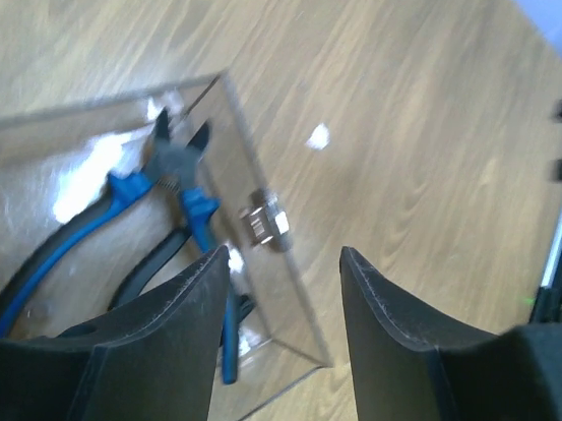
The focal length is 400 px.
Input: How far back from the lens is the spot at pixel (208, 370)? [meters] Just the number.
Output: 0.114
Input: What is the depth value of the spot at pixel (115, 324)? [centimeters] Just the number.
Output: 8.0
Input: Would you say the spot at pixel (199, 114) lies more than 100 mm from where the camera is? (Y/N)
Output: Y
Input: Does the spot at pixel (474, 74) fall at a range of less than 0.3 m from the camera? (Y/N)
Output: N
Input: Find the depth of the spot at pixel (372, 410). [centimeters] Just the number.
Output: 8.3
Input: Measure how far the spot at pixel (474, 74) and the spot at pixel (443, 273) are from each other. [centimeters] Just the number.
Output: 19.0
